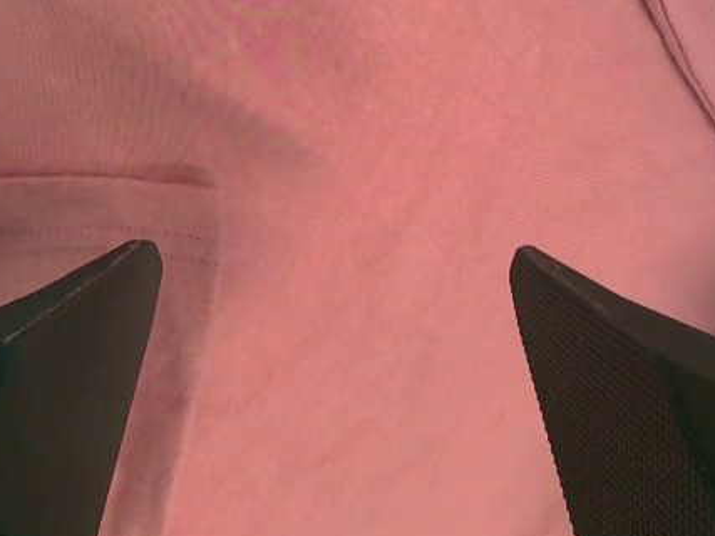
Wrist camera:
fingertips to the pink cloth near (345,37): 69 mm
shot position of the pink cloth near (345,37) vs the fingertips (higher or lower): higher
